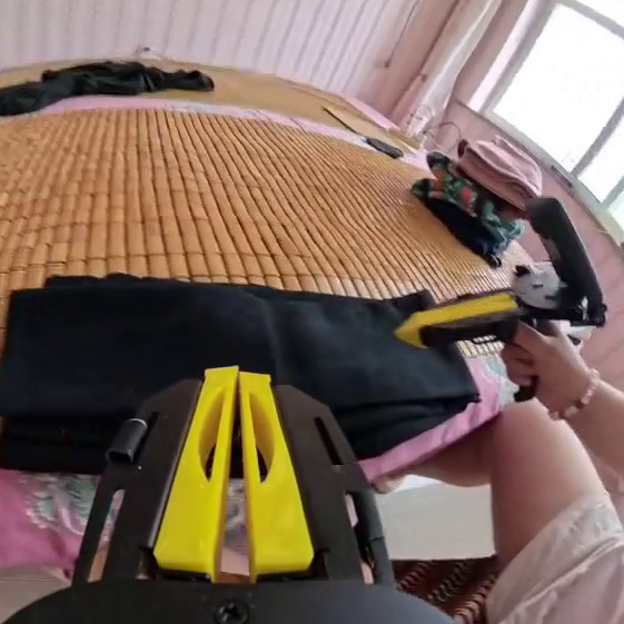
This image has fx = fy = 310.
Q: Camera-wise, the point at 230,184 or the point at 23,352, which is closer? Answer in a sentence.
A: That's the point at 23,352.
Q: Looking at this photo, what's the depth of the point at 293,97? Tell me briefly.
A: 1676 millimeters from the camera.
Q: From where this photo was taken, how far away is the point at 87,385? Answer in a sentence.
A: It's roughly 255 millimeters from the lens.
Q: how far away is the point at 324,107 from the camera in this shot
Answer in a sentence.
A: The point at 324,107 sits about 1734 millimeters away.
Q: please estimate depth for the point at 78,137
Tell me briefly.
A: Approximately 638 millimeters.
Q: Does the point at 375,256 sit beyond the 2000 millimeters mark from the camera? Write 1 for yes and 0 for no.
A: 0
